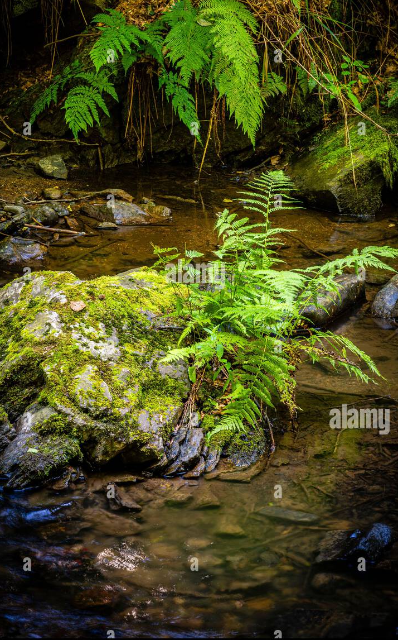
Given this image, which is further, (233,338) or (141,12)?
(141,12)

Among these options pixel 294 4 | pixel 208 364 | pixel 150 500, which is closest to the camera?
pixel 150 500

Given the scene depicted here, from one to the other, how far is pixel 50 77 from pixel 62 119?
65 centimetres

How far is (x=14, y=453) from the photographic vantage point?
8.31 ft

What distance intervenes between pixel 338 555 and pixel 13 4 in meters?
7.15

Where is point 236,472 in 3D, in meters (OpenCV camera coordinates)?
(0.19, 0.77, 2.69)

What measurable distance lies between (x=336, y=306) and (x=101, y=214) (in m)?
2.72

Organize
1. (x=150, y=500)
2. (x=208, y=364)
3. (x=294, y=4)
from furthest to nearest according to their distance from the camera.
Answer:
(x=294, y=4), (x=208, y=364), (x=150, y=500)

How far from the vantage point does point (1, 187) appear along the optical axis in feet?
19.0

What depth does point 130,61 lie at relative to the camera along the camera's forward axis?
5.79 metres

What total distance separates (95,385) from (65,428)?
0.27m

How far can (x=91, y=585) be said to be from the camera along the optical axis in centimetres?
206

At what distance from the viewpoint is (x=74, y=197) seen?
5.84 meters

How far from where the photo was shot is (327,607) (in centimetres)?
201

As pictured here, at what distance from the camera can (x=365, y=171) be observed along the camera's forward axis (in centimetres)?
604

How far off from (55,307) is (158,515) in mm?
1295

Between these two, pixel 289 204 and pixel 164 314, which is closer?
pixel 164 314

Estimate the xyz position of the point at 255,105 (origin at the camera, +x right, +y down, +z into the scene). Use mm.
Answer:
(589, -2225, 5398)

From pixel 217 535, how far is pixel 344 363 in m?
1.19

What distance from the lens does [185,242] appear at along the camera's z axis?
5200 millimetres

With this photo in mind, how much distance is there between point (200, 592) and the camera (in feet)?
6.78

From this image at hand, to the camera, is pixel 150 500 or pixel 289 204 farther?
pixel 289 204

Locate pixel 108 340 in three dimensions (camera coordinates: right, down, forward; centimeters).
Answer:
(-51, 12, 297)
